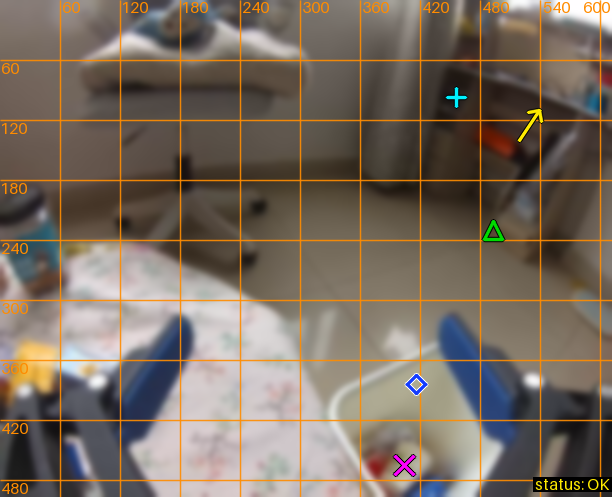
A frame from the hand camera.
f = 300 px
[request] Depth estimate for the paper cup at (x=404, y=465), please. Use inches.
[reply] About 14.8 inches
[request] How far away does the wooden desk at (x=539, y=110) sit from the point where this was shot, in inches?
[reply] About 41.6 inches
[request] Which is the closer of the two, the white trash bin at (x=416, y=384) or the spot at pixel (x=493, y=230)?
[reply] The white trash bin at (x=416, y=384)
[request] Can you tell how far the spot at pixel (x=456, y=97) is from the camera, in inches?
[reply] About 50.2 inches
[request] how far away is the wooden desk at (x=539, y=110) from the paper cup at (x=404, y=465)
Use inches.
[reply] About 62.8 inches
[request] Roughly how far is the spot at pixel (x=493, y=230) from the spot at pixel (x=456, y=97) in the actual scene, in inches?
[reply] About 27.9 inches
